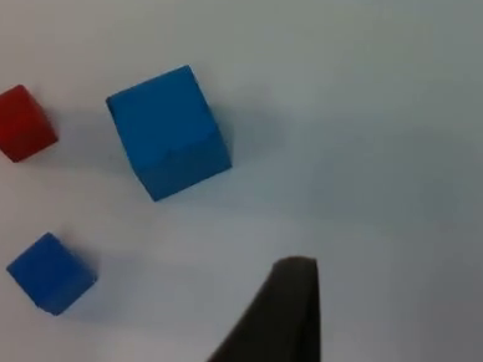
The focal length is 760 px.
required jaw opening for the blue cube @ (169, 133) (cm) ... 4.9
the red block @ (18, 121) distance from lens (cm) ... 44.7
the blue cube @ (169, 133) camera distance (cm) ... 41.5
